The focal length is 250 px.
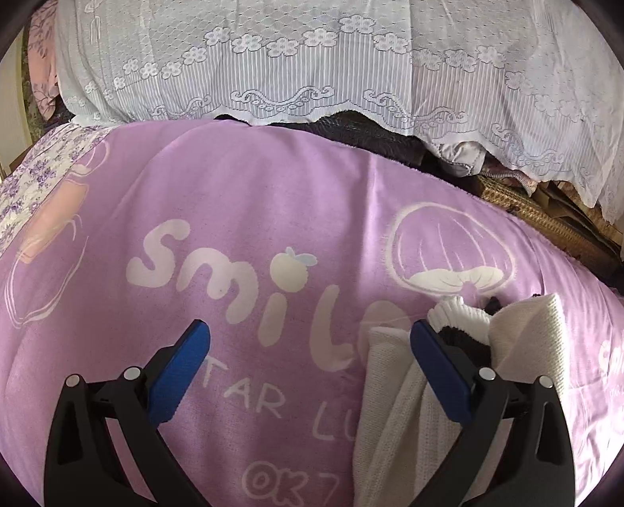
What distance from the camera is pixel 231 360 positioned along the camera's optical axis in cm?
13.6

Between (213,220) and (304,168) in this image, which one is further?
(304,168)

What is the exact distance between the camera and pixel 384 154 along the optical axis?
41.3 cm

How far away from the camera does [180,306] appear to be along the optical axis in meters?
0.146

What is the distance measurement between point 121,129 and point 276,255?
445 millimetres

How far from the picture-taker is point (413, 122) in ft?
1.121

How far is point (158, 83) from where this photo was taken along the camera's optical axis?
33.1 cm

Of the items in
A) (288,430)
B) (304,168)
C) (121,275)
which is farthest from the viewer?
(304,168)

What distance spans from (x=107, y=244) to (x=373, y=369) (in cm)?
24.2

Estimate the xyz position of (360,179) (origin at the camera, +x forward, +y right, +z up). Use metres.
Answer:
(0.270, 0.056, 0.085)

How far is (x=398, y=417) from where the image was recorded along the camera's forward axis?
0.359ft

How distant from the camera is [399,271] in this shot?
7.95 inches

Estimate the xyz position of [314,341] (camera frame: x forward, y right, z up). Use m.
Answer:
(0.159, 0.002, -0.060)

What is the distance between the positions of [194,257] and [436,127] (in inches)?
15.39

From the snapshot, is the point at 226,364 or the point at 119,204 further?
the point at 119,204

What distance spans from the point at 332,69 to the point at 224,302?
370 millimetres

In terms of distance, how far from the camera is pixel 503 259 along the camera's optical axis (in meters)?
0.210

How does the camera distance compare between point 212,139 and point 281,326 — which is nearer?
point 281,326

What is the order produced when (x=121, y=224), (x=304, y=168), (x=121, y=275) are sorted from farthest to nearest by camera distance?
(x=304, y=168), (x=121, y=224), (x=121, y=275)

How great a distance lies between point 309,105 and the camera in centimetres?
35.7

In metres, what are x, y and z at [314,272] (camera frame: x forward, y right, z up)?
(0.193, 0.002, -0.015)

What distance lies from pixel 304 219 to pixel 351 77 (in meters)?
0.272

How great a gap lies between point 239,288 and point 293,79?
34.8 cm
